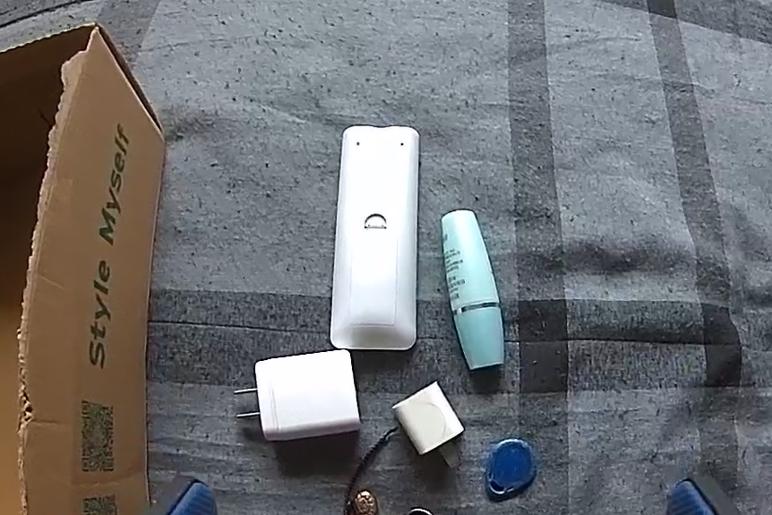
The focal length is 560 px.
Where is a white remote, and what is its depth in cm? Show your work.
Pixel: (373, 238)
Endpoints: (334, 237), (416, 239)
Size in pixels = sqrt((416 - 334)^2 + (239 - 237)^2) = 82 px
Physical size ≈ 4.5 cm
Distance = focal length * physical size / size in pixels = 560 * 4.5 / 82 = 30.7 cm
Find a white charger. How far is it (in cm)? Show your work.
Pixel: (306, 395)
Endpoints: (256, 401), (355, 389)
Size in pixels = sqrt((355 - 256)^2 + (401 - 389)^2) = 100 px
Physical size ≈ 5.1 cm
Distance = focal length * physical size / size in pixels = 560 * 5.1 / 100 = 28.6 cm
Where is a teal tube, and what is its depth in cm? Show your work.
Pixel: (472, 292)
Endpoints: (459, 209), (485, 370)
Size in pixels = sqrt((485 - 459)^2 + (370 - 209)^2) = 163 px
Physical size ≈ 8.8 cm
Distance = focal length * physical size / size in pixels = 560 * 8.8 / 163 = 30.2 cm
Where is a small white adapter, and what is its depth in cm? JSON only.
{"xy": [427, 417], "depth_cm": 27.2}
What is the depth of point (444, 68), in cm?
33.5
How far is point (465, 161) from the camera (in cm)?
32.3
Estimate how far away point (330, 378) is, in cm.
27.2
